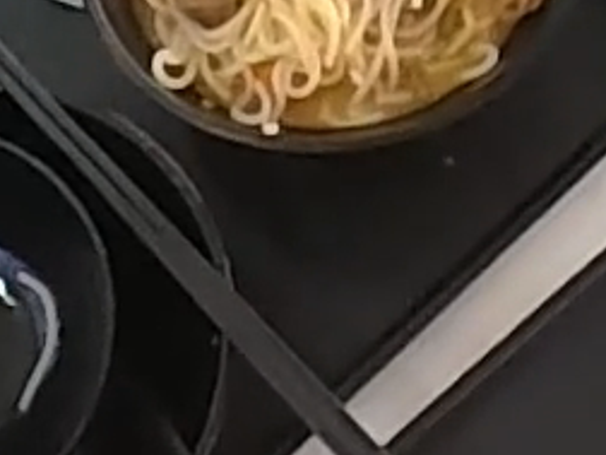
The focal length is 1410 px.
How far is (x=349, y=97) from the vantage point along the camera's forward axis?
0.527m

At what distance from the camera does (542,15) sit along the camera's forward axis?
20.47 inches

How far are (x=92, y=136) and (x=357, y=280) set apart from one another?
125 millimetres

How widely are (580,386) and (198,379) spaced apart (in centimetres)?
14.5

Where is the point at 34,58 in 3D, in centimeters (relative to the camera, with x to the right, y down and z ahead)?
(-11.0, -6.9, 58.2)

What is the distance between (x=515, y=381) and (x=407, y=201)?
8.9cm

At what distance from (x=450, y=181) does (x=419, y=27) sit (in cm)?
7.4

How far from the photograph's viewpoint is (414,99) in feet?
1.744

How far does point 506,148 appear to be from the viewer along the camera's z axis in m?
0.570

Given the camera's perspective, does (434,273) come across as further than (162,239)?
Yes

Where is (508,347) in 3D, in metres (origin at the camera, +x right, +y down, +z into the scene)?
(0.078, 0.046, 0.534)

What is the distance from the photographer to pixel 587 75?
1.878ft

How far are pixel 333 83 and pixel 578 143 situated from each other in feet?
0.368

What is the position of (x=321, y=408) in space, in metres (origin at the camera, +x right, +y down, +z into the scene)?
(0.006, 0.061, 0.479)

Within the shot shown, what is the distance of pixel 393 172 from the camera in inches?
22.43

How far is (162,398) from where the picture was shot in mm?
486

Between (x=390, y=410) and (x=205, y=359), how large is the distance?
0.085m

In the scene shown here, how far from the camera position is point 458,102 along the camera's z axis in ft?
1.696

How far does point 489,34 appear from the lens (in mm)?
531
